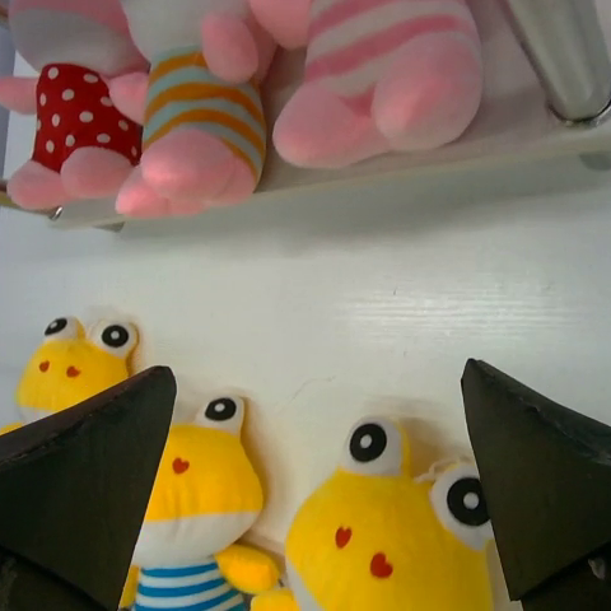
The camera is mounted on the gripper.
How far do I shift left or right to line up with the pink toy at 75,41?
Left 16.7 cm.
Determine the left-right offset of the yellow toy at 385,540 from the fingertips.
Right 2.9 cm.
How far does the arm still need to advance before the fingertips are even with the pink toy at 75,41?
Approximately 27.1 cm.
